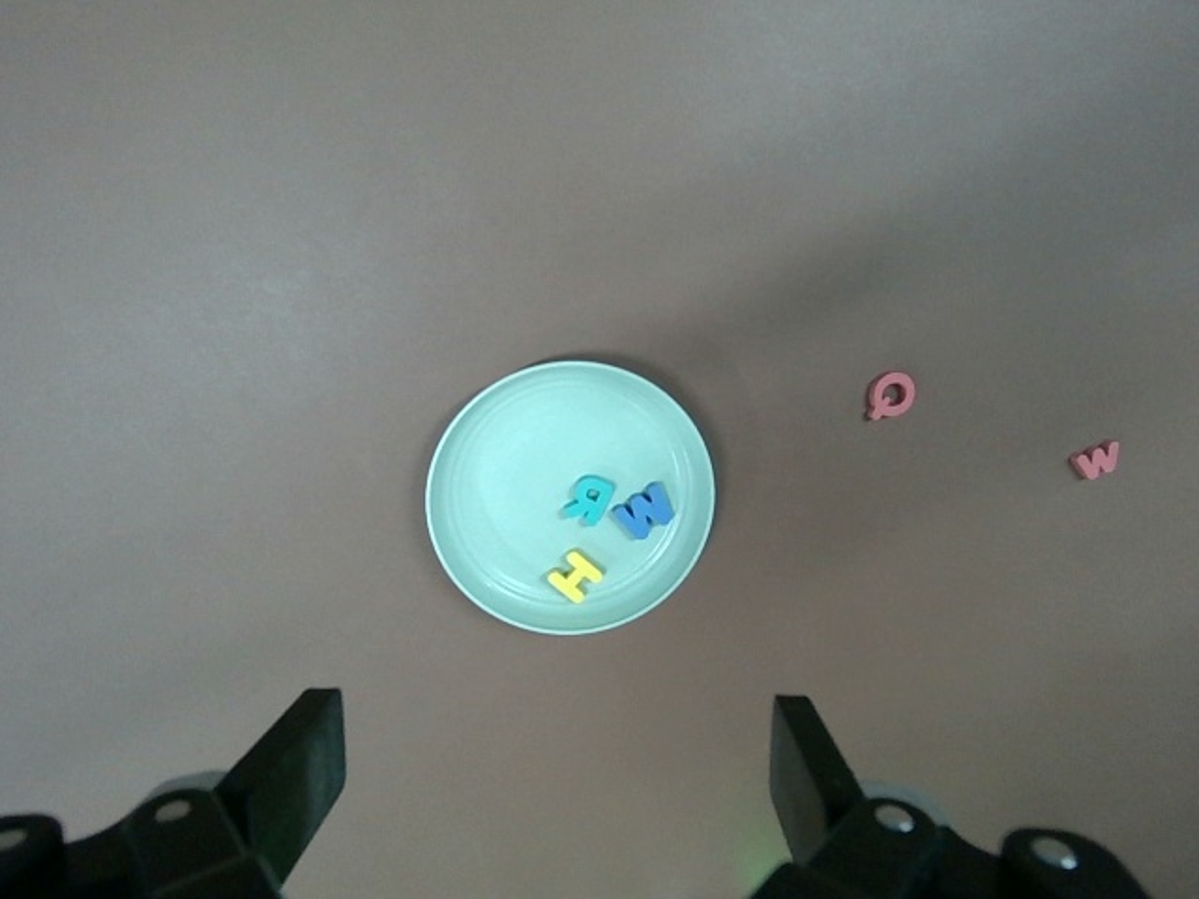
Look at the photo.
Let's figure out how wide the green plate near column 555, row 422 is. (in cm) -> 20.0 centimetres
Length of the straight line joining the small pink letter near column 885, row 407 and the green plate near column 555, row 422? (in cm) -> 24.1 centimetres
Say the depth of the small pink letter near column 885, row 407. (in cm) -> 53.1 centimetres
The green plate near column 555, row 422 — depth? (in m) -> 0.506 metres
